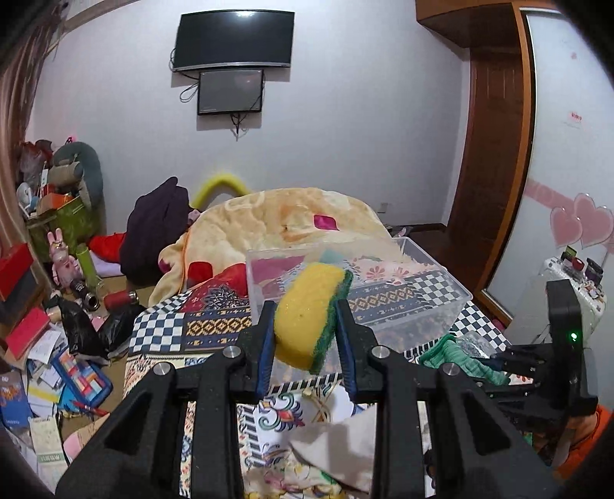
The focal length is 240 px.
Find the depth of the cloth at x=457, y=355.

18.8 cm

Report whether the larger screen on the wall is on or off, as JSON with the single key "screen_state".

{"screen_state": "off"}

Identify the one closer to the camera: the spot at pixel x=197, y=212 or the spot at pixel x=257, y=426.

the spot at pixel x=257, y=426

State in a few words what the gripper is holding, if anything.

a yellow and green sponge

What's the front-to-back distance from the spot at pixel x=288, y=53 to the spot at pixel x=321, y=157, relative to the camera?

48.5 cm

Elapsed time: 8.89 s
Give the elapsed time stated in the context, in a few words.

8.89 s

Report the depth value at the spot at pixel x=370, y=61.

127.4 cm

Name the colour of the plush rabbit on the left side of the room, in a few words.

pink

